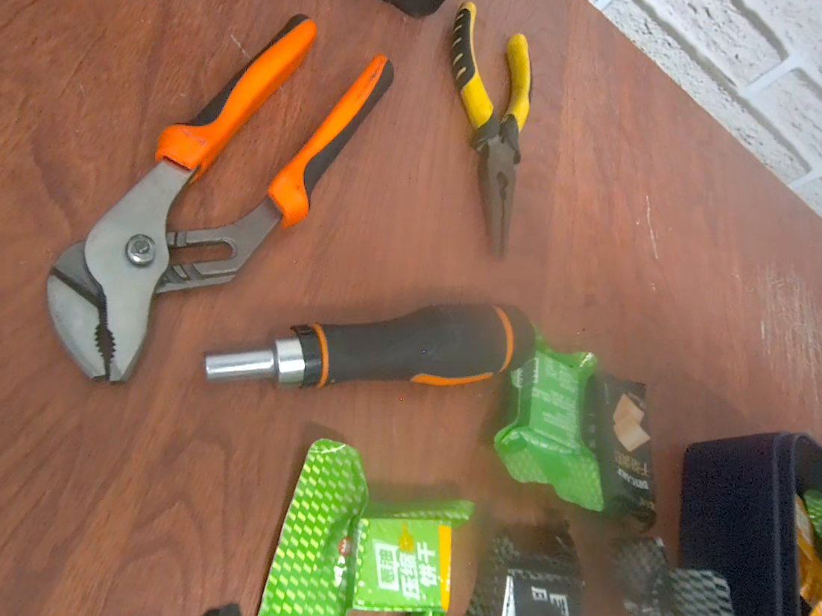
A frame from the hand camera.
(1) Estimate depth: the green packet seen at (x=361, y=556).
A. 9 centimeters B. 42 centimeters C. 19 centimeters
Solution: C. 19 centimeters
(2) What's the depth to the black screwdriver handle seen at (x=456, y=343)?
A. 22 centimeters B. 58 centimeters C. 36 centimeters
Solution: A. 22 centimeters
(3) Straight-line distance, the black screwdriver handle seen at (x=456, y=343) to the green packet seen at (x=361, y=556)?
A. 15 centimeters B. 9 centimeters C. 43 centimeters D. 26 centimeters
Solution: B. 9 centimeters
